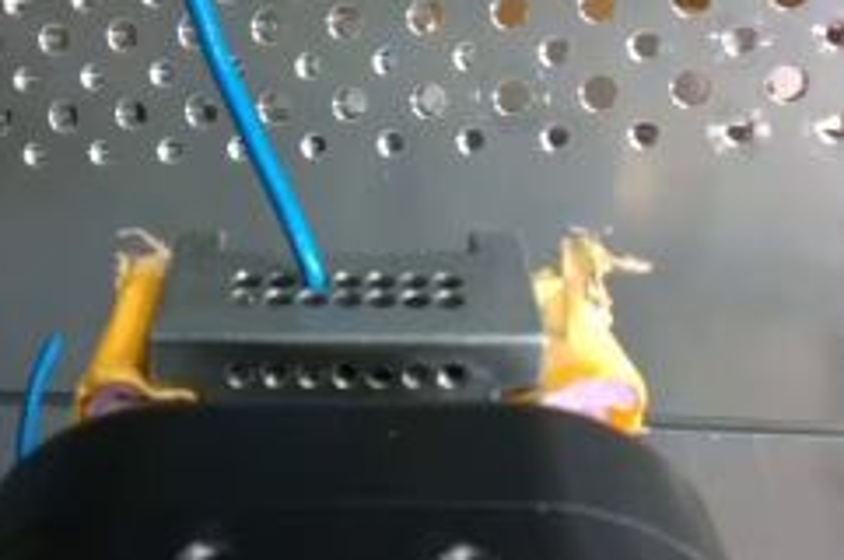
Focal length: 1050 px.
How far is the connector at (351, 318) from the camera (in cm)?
11.4
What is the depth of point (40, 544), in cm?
7.5
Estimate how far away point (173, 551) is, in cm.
7.4
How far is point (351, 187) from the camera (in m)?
0.26
